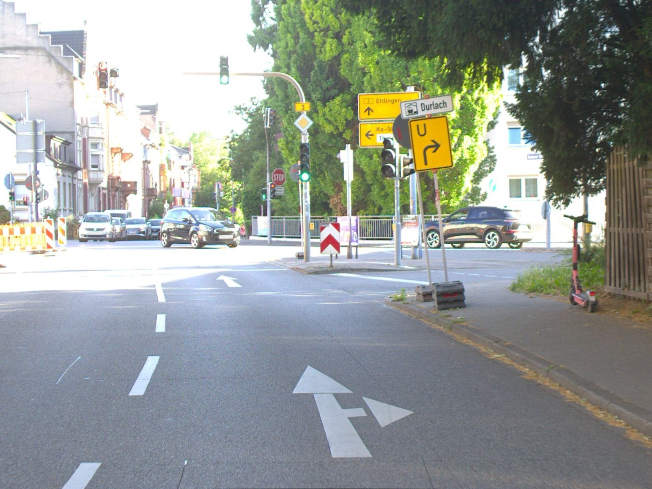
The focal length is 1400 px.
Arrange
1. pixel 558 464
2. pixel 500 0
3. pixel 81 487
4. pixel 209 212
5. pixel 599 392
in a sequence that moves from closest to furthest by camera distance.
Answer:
pixel 81 487 → pixel 558 464 → pixel 599 392 → pixel 500 0 → pixel 209 212

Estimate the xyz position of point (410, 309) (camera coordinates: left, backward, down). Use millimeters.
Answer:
(-1141, -18829, 875)

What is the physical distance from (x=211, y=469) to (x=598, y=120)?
13.2 metres

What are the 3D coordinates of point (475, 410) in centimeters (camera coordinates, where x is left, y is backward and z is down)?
(-105, -983, 116)

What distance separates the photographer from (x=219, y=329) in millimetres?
15969

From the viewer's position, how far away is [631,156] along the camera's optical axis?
18070 mm

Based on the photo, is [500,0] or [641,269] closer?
[500,0]

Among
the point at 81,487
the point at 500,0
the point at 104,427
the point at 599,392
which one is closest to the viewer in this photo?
the point at 81,487

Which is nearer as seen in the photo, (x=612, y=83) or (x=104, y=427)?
(x=104, y=427)

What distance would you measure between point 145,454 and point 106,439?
54 centimetres

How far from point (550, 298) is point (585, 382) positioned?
731 centimetres

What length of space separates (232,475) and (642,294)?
423 inches

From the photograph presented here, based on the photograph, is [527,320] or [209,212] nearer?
[527,320]

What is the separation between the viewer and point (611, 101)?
19.8 m

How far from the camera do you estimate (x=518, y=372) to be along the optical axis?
39.3 feet

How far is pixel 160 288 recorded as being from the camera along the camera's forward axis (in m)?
23.0

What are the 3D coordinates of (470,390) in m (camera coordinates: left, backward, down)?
(-1.13, -10.92, 1.13)

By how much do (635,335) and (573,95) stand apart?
5814mm

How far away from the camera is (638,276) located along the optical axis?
58.3ft

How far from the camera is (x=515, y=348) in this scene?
13926mm

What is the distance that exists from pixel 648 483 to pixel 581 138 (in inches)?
462

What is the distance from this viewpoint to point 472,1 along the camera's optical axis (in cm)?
1560

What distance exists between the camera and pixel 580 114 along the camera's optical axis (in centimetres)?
1888
